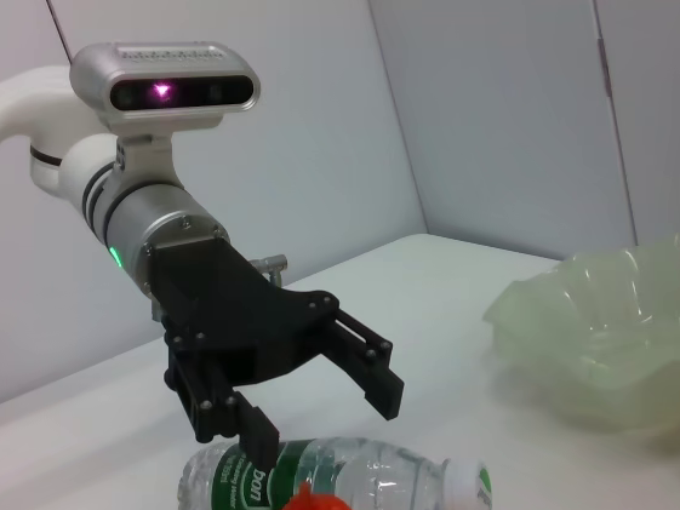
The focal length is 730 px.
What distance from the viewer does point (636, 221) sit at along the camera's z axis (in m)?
0.626

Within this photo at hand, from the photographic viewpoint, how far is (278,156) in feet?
3.009

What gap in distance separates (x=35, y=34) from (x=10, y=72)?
4.8 centimetres

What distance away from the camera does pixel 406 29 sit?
2.825 ft

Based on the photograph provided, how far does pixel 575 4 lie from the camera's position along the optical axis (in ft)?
1.964

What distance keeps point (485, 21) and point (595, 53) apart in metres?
0.149

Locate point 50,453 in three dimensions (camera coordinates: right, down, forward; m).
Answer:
(-0.253, 0.174, 0.650)

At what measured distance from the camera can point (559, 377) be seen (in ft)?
1.487

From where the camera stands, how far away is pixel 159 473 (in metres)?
0.561

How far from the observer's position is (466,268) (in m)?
0.808

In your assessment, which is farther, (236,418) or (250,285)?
(250,285)

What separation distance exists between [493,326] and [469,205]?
0.381m

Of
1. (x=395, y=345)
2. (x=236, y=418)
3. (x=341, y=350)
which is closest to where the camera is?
(x=236, y=418)

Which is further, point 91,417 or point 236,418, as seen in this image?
point 91,417

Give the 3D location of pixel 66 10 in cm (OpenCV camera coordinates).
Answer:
(-28.9, -25.9, 79.2)

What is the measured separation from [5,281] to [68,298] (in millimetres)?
67

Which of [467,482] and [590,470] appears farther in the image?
[590,470]

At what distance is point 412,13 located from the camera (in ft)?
2.743

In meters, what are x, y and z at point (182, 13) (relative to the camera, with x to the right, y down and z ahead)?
(-0.177, -0.271, 0.838)

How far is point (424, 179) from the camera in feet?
3.175

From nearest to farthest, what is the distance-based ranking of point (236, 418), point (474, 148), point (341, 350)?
point (236, 418) → point (341, 350) → point (474, 148)

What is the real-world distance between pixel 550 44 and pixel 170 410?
0.469m

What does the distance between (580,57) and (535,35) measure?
0.192 ft
